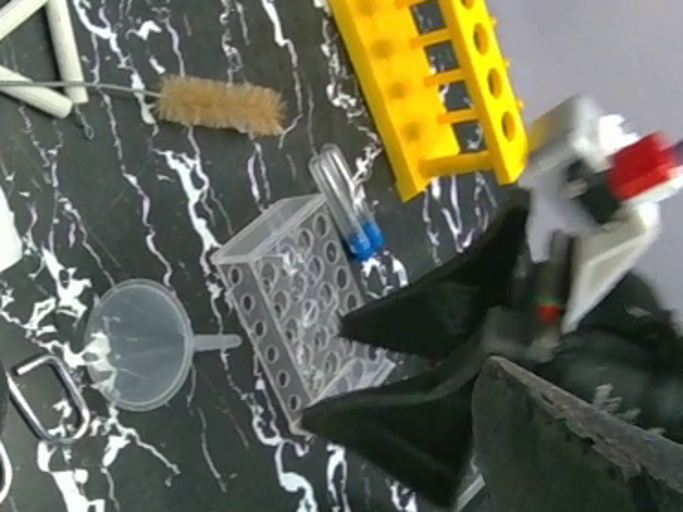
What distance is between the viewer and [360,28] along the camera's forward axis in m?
0.57

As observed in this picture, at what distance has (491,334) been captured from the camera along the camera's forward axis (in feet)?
0.97

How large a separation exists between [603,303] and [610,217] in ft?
0.18

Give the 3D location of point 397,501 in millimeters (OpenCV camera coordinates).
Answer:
(41, 184, 599)

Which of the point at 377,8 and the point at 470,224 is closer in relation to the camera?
the point at 377,8

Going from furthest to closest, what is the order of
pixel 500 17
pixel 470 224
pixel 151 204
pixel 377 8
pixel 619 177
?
pixel 500 17
pixel 470 224
pixel 377 8
pixel 151 204
pixel 619 177

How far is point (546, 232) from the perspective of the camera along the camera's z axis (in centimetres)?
35.4

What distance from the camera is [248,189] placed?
491 millimetres

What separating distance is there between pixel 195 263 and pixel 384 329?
11.7 cm

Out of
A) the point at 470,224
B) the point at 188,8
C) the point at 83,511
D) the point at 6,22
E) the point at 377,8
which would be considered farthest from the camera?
the point at 470,224

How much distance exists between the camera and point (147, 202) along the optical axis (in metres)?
0.43

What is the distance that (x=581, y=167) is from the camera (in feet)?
0.95

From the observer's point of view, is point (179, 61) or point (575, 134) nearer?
point (575, 134)

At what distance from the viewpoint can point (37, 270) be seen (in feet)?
1.22

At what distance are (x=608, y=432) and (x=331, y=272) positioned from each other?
0.45 m

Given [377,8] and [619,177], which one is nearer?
[619,177]

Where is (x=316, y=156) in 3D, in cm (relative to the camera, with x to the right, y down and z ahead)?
(-1.8, -6.7, 54.2)

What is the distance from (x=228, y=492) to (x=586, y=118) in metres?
0.30

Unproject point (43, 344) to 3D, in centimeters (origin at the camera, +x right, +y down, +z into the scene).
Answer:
(-14.6, 4.3, 37.3)

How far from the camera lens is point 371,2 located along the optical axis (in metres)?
0.58

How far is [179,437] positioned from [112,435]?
45 mm

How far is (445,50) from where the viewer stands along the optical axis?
0.68 m

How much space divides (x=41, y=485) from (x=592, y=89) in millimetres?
588
